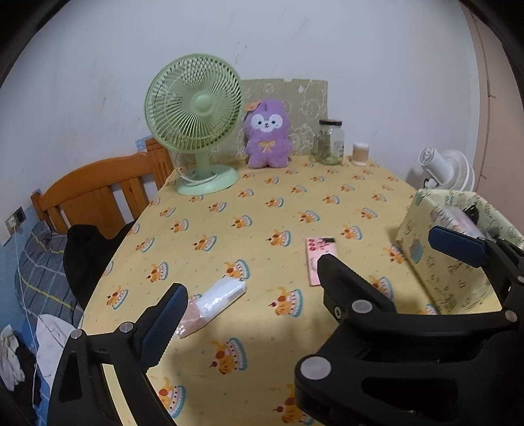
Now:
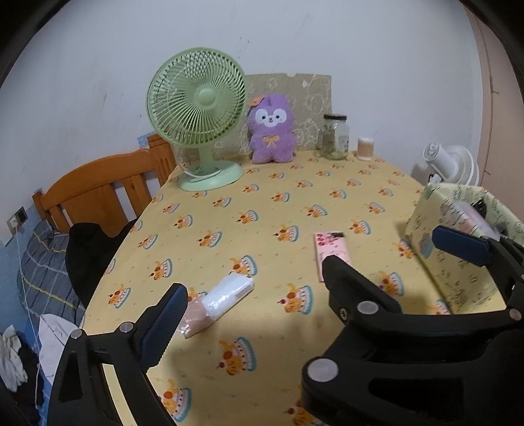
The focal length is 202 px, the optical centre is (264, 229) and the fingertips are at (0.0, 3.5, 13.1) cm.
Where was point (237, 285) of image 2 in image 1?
[230, 288]
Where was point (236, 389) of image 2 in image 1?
[228, 387]
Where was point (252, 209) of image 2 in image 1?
[246, 214]
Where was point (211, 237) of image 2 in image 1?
[206, 241]
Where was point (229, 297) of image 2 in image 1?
[221, 300]
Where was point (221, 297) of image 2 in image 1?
[214, 299]
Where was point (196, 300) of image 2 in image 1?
[190, 302]
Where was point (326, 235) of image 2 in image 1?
[317, 240]
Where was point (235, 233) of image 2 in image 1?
[230, 237]
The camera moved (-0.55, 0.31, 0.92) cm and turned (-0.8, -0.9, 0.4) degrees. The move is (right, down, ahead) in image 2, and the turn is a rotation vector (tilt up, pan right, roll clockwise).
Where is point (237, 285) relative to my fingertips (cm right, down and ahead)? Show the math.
Match in image 1: (230, 288)
Lens distortion: small
Without the rotation = (230, 288) rotated by (0.8, 0.9, -0.4) degrees = (234, 285)
Shift in x = 234 - 237 = -3 px, too small to triangulate
Depth: about 20.6 cm
Right of the camera: about -2.9 cm
Down from the camera: about 5.9 cm
Offset = (right, down, depth) - fingertips = (-2.9, 5.9, 20.6) - (0.0, 3.5, 13.1) = (-2.9, 2.4, 7.5) cm
Between the fingers? no
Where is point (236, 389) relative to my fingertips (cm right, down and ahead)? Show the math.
Match in image 1: (228, 387)
Lens distortion: too large to triangulate
Depth: about 13.1 cm
Right of the camera: about -2.4 cm
Down from the camera: about 13.6 cm
Offset = (right, down, depth) - fingertips = (-2.4, 13.6, 13.1) - (0.0, 3.5, 13.1) = (-2.4, 10.1, 0.0) cm
Between the fingers? no
